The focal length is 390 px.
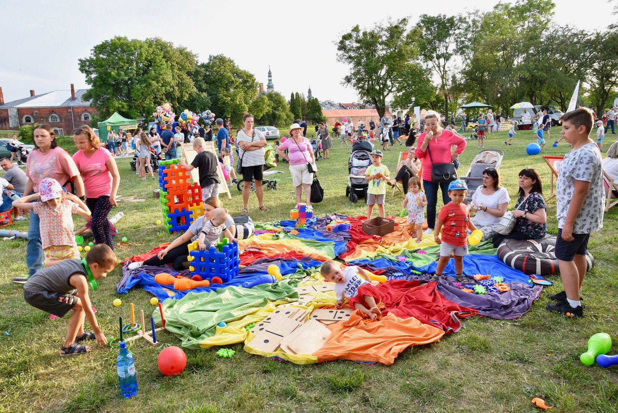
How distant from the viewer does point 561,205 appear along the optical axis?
379 centimetres

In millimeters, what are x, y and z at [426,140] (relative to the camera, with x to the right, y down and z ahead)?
(1905, -1072, 6340)

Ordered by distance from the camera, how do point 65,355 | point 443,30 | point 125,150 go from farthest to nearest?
point 443,30
point 125,150
point 65,355

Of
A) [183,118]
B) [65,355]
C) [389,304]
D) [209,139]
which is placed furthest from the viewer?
[209,139]

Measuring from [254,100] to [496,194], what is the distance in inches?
2409

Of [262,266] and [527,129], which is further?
[527,129]

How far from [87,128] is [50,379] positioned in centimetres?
339

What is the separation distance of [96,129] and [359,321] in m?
46.7

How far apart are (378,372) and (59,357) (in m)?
2.98

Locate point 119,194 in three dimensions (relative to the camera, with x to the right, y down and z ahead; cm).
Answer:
(-592, -37, 1227)

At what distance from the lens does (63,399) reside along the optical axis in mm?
3172

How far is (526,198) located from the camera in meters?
5.67

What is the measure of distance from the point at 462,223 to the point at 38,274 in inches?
177

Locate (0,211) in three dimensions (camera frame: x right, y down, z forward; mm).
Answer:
(-6769, 112, 8602)

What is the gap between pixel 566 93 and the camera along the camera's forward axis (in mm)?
36062

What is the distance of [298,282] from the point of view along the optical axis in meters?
5.28

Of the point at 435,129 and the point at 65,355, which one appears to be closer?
the point at 65,355

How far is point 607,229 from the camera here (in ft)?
22.0

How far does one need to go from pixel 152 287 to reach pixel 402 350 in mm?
3310

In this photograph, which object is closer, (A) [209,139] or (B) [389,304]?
(B) [389,304]

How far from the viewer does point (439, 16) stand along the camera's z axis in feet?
149

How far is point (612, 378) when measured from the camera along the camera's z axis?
3.06 m

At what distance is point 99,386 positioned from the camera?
3297mm
